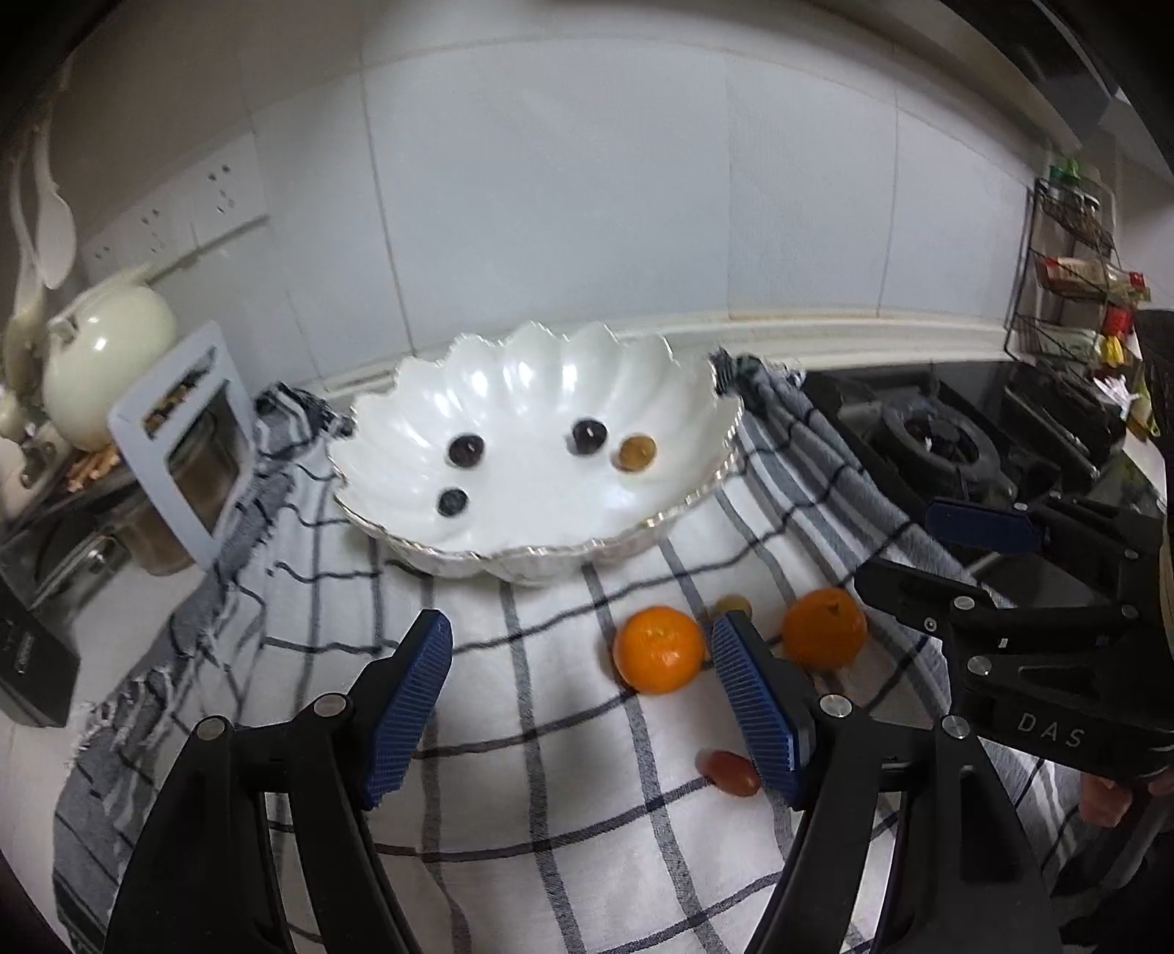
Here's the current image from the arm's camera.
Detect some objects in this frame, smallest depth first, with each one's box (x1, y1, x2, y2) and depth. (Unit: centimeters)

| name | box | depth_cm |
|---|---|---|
| checkered cloth | [54, 356, 1086, 954] | 17.3 |
| dark purple grape | [437, 487, 468, 517] | 30.6 |
| dark purple grape | [448, 433, 484, 469] | 33.5 |
| dark purple grape | [572, 418, 608, 456] | 34.1 |
| white scalloped bowl | [329, 324, 742, 583] | 35.6 |

